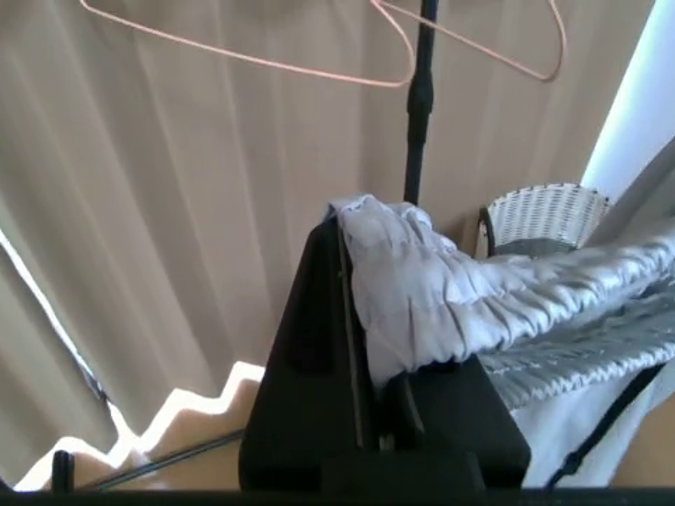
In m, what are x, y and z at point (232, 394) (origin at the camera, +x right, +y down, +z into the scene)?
(-0.264, 0.353, 1.143)

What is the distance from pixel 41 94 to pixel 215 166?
0.26 m

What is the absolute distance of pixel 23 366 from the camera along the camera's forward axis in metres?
0.84

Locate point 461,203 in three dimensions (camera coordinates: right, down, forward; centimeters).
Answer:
(30.2, -12.3, 113.6)

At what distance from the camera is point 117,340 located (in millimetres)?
898

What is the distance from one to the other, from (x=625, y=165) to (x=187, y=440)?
4.226 ft

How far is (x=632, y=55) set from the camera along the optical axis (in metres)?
1.10

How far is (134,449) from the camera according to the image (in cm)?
104.1

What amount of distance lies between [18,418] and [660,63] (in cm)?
158.9

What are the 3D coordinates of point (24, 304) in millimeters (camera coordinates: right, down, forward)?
(-522, 86, 743)

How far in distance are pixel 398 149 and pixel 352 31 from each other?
0.875ft

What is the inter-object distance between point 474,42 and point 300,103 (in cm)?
36.2

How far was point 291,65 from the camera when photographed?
730 mm

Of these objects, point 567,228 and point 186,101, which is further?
point 567,228

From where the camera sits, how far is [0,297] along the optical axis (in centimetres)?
71.8

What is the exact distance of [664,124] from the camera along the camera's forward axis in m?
1.10

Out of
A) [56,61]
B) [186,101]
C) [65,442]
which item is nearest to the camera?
[56,61]

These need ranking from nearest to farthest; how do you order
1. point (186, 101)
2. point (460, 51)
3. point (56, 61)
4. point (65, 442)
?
point (56, 61) → point (186, 101) → point (460, 51) → point (65, 442)

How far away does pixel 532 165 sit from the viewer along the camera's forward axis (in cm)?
117.6

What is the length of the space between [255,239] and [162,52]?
1.212 ft

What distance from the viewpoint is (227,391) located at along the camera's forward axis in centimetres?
113.0

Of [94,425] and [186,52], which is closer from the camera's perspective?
[186,52]

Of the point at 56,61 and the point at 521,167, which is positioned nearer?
the point at 56,61
